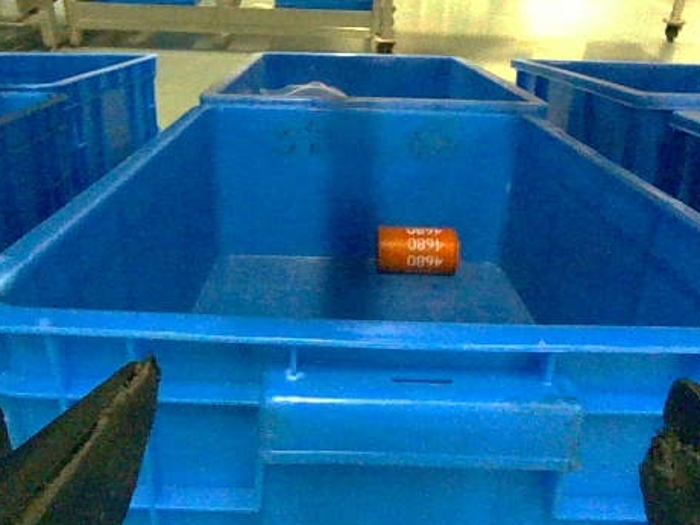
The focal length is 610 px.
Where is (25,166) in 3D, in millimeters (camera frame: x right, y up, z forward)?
(-294, 87, 538)

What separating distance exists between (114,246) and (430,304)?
1.027 ft

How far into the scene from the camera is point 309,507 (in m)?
0.228

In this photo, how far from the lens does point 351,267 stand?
618mm

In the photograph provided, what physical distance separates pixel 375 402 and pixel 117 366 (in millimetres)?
85

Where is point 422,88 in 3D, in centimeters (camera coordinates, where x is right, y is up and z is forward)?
(12.3, 29.4, 102.6)

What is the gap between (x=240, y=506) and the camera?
22.2 centimetres

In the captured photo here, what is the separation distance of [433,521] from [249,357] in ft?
0.320

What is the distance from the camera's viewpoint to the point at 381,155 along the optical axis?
597mm

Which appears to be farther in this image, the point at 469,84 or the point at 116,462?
the point at 469,84

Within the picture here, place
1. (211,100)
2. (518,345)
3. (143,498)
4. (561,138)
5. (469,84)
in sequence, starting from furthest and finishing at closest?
(469,84) > (211,100) > (561,138) > (143,498) > (518,345)

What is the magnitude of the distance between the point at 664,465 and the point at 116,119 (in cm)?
86.4

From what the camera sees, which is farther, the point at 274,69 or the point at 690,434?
the point at 274,69

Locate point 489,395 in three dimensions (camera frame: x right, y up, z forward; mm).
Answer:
(44, -42, 197)

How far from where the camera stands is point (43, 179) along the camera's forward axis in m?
0.578

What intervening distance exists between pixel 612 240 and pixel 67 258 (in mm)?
319

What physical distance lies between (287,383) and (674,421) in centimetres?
12.1

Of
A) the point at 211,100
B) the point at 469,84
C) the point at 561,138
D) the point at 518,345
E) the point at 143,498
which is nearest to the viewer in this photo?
the point at 518,345

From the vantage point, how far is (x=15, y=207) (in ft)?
1.710

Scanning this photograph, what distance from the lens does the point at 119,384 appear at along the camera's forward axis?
95 mm

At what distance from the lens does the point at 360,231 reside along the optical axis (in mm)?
623

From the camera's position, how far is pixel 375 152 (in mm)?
595

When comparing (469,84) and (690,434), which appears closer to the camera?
(690,434)
